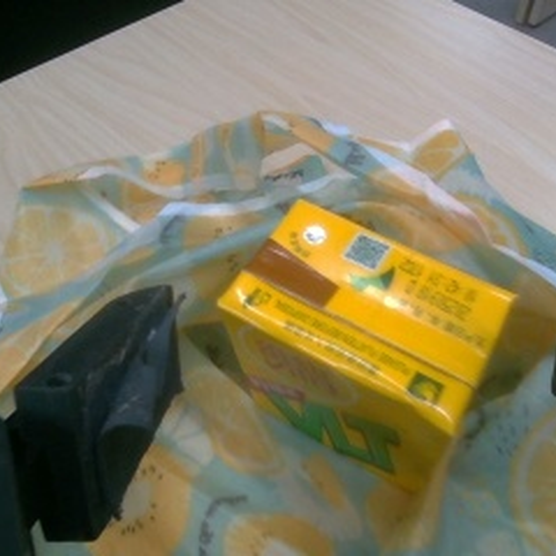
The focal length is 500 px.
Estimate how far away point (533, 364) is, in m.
0.15
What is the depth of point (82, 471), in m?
0.07
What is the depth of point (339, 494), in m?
0.17
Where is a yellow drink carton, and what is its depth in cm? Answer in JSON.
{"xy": [364, 327], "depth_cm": 12.1}
